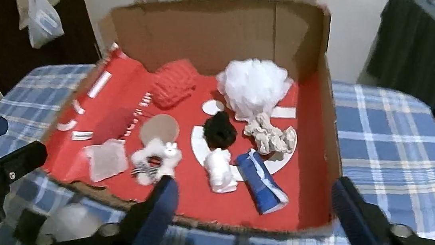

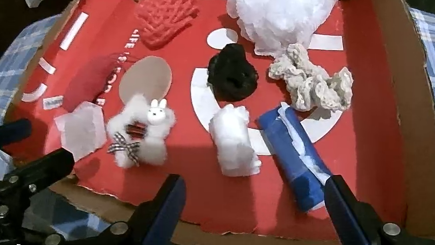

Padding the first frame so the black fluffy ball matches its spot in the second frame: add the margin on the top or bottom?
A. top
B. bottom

B

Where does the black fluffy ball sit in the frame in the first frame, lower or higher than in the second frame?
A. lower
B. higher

A

